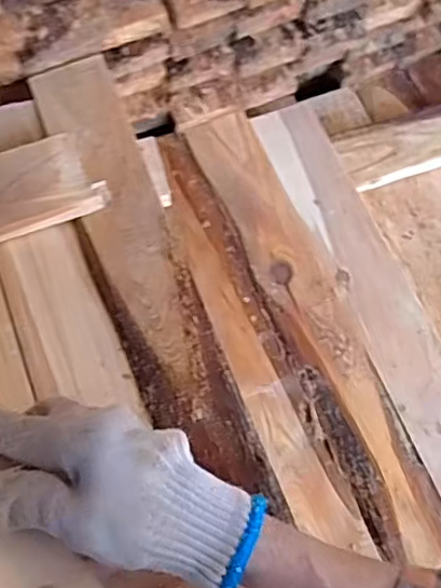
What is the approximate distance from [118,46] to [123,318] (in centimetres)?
28.9

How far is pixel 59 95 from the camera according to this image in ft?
1.943

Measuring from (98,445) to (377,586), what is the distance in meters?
0.153

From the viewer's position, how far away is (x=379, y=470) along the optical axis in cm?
55.3

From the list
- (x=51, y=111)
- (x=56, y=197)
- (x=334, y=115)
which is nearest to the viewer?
(x=56, y=197)

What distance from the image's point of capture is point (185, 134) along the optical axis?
2.324ft

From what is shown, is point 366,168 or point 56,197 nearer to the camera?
point 56,197

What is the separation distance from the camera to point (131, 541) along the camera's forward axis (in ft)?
0.915

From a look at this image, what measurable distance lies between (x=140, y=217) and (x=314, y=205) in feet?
0.709

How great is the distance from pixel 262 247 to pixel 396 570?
0.393 meters

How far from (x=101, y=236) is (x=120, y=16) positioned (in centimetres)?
22.9

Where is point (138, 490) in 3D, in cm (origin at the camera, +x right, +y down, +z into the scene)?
(-3.8, 9.1, 28.4)

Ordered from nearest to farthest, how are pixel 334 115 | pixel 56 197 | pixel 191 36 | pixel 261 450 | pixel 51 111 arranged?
pixel 261 450, pixel 56 197, pixel 51 111, pixel 191 36, pixel 334 115

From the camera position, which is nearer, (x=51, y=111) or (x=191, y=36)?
(x=51, y=111)

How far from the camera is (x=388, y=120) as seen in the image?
741 millimetres

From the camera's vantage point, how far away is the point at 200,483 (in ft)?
0.980

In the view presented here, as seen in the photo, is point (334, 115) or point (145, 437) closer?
point (145, 437)

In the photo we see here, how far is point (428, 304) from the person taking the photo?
0.658 meters

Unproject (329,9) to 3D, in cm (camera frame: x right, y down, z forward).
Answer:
(11.5, -29.8, 68.6)

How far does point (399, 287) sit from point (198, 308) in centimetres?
23.5

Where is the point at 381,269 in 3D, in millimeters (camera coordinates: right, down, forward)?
(163, -24, 635)

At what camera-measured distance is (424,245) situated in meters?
0.690

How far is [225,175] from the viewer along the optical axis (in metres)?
0.684
